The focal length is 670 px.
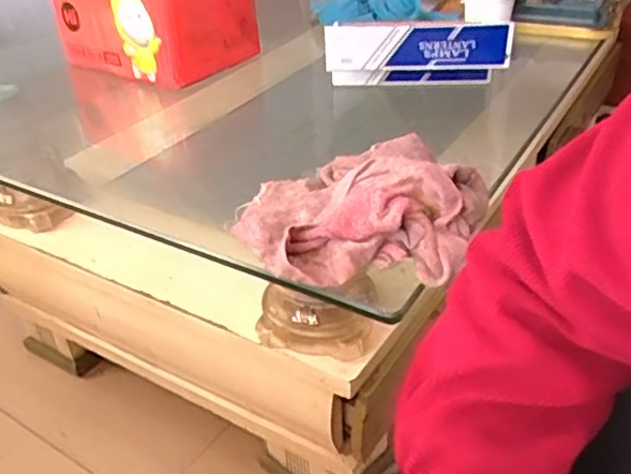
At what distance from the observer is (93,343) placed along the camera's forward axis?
0.94 m

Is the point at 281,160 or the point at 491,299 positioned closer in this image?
the point at 491,299

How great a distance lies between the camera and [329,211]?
54.4 centimetres

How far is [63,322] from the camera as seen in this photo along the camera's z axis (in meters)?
0.94

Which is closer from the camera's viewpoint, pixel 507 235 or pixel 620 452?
pixel 507 235

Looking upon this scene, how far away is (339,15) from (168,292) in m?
0.48

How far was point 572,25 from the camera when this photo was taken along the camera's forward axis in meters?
0.92

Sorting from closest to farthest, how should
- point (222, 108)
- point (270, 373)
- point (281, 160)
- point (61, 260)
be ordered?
point (270, 373)
point (61, 260)
point (281, 160)
point (222, 108)

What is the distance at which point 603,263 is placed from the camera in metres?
0.30

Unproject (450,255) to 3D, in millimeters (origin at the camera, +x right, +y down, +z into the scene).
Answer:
(101, 14, 502)

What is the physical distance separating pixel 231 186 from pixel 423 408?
31.77 inches

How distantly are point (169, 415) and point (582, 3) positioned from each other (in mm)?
840

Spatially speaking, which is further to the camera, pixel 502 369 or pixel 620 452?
pixel 620 452

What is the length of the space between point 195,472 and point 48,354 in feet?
1.14

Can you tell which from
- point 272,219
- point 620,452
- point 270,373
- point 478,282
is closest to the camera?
point 478,282

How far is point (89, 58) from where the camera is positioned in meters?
0.90

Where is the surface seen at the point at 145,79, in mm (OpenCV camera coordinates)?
(-219, -202, 859)

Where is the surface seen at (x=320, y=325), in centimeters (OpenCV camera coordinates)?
(0.5, 9.0, 67.9)

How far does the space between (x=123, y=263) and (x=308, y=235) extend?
384 millimetres

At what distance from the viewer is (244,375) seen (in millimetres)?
763

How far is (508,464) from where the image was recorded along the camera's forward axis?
348 mm

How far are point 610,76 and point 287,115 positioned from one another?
2.549ft

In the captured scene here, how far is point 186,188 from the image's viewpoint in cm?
109.5
